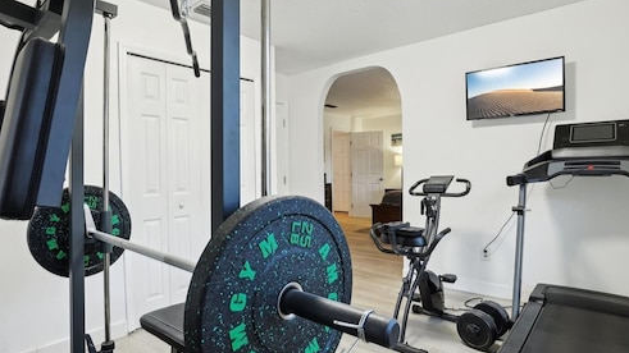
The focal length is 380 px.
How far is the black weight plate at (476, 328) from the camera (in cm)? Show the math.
Endpoints: (477, 309), (477, 350)
True size ≈ 25.7 cm
Size in pixels = 350 - 309 = 41 px
Distance from the camera = focal length · true size / size in pixels = 380 · 25.7 / 41 = 238.2 cm
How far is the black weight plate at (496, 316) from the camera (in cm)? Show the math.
Endpoints: (481, 301), (506, 332)
True size ≈ 25.6 cm
Size in pixels = √((506 - 481)² + (332 - 301)²) = 40 px
Distance from the camera = focal length · true size / size in pixels = 380 · 25.6 / 40 = 243.2 cm
